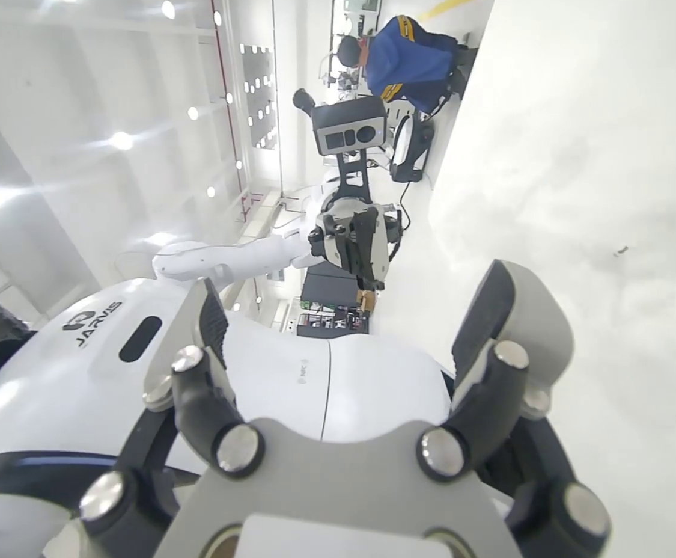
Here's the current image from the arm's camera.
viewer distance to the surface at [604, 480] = 0.22 m
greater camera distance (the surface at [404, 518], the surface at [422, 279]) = The surface at [422, 279]
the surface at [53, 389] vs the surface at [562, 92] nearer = The surface at [562, 92]
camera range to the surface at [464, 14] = 2.09 m
